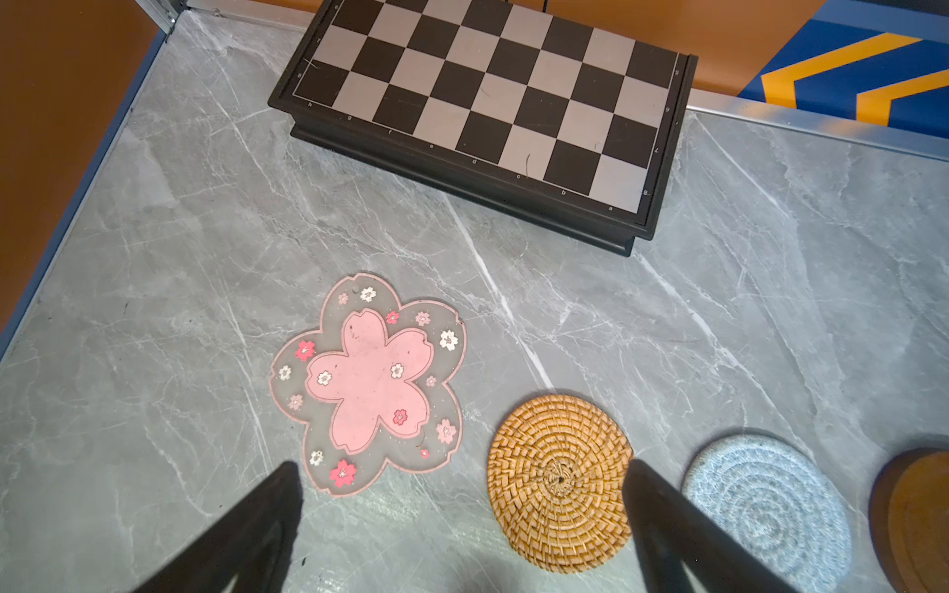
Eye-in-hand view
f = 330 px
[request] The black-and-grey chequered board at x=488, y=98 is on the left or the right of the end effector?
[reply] Right.
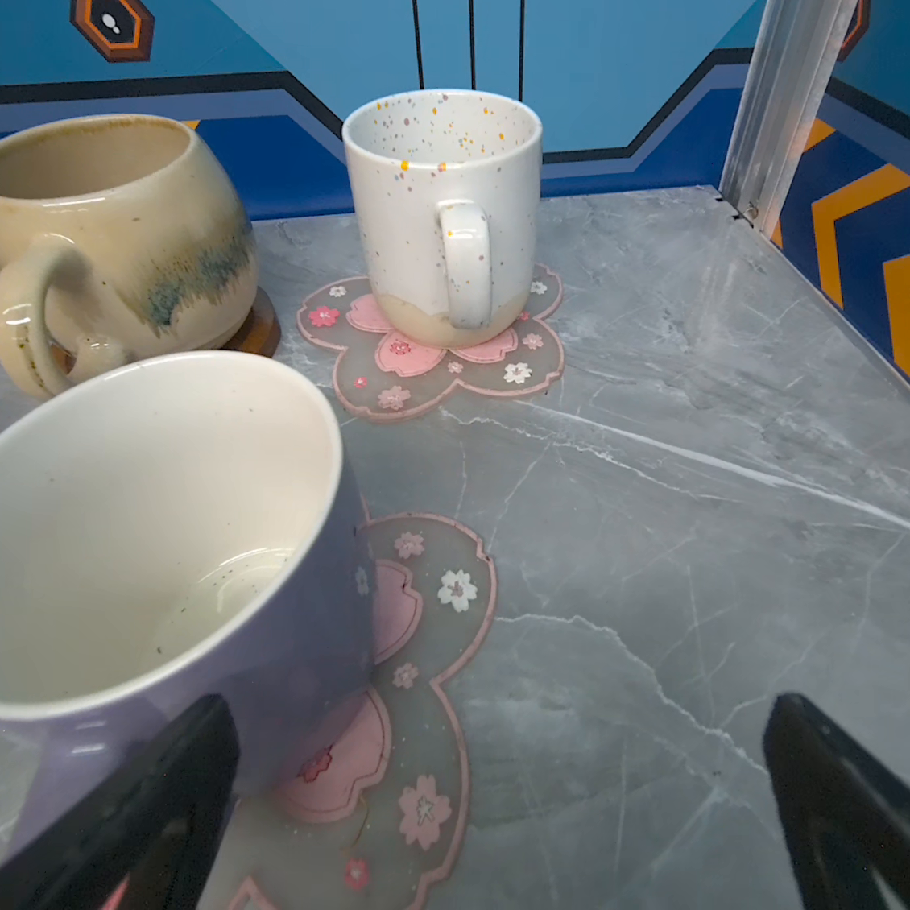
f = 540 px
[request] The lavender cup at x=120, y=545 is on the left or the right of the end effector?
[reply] Left.
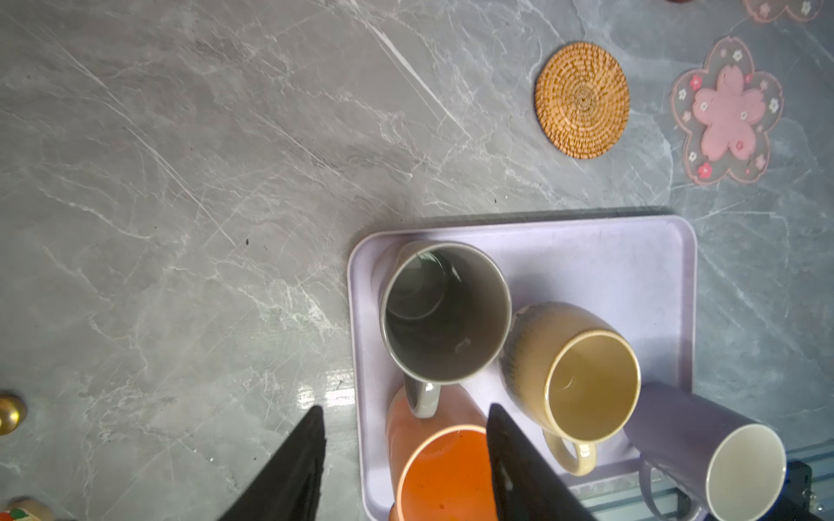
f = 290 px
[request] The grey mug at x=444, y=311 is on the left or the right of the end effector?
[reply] Right.
